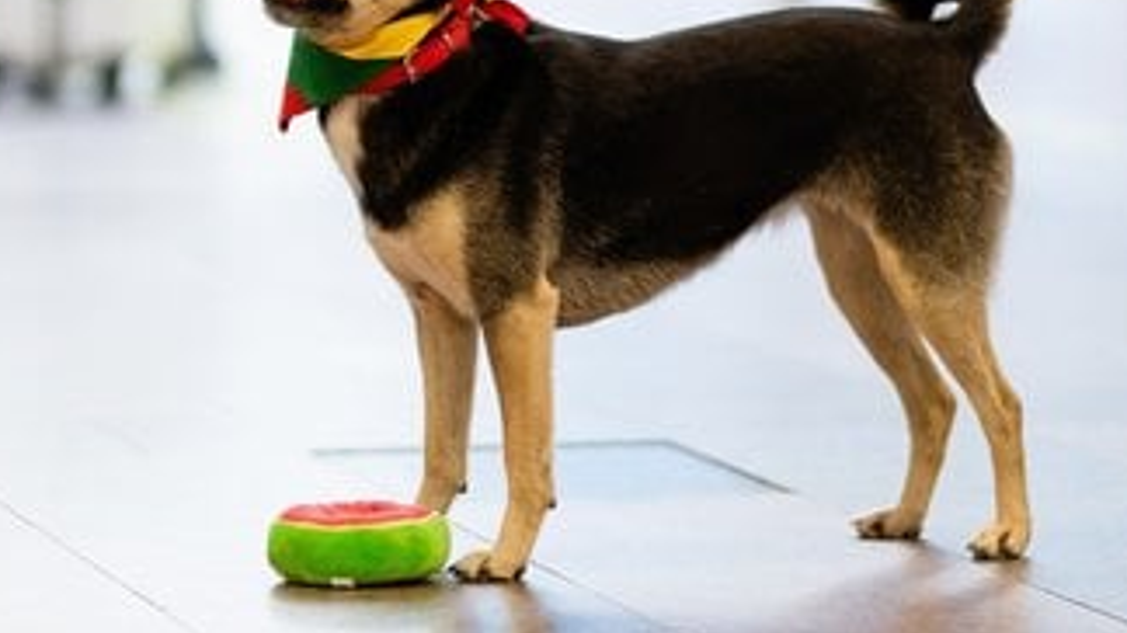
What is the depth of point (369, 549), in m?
4.617
